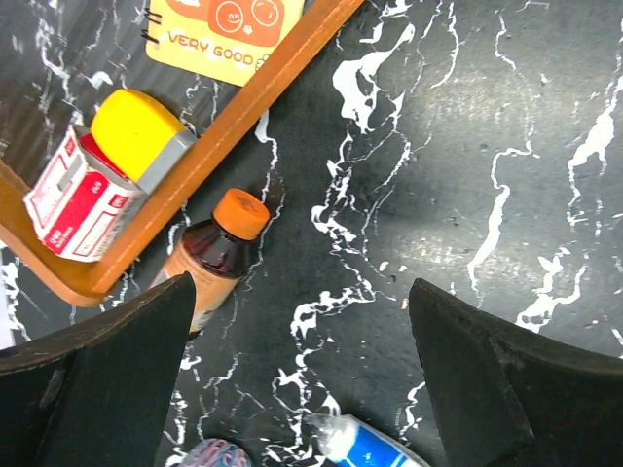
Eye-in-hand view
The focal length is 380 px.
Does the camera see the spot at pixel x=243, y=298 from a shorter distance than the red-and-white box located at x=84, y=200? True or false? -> false
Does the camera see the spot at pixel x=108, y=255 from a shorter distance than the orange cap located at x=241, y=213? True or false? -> false
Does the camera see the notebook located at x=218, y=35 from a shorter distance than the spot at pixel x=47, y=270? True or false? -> true
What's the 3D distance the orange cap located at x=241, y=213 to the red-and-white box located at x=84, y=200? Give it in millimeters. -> 98 millimeters
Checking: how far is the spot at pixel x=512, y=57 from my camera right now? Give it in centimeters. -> 19 centimeters
